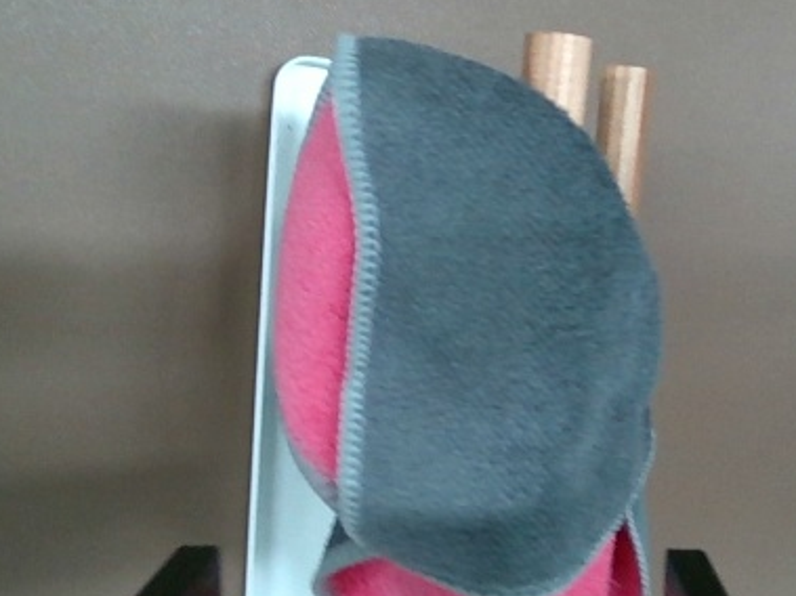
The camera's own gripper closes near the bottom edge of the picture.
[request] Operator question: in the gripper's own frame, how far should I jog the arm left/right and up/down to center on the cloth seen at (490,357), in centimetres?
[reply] 0.9 centimetres to the right / 4.0 centimetres up
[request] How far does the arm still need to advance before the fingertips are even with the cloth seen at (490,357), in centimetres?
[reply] 2.0 centimetres
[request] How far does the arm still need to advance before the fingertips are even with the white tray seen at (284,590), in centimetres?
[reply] 13.0 centimetres
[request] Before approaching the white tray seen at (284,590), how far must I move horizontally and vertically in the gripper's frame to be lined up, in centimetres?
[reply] 6.8 centimetres to the left / 7.1 centimetres down
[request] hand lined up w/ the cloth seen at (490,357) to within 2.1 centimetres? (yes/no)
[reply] no
